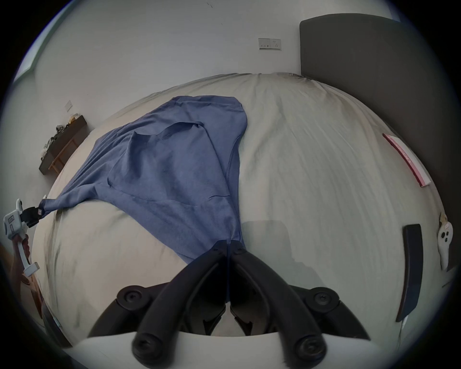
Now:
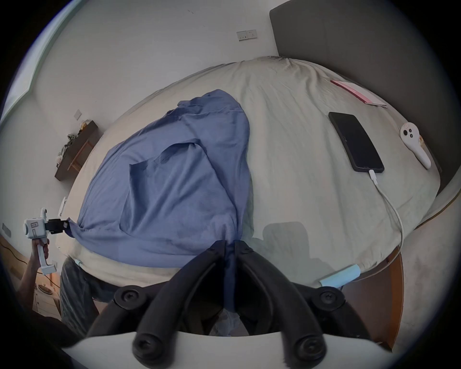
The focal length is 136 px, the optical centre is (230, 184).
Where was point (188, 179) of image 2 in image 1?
moved
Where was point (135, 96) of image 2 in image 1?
[128, 96]
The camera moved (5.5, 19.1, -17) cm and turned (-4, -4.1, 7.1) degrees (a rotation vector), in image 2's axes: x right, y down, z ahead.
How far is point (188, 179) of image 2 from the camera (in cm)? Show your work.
Same point in image 1: it moved, so can't triangulate
Depth ~ 21.1 cm
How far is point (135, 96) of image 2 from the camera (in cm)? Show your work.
Same point in image 1: (128, 96)
Lens distortion: too large to triangulate
Depth ~ 101.6 cm
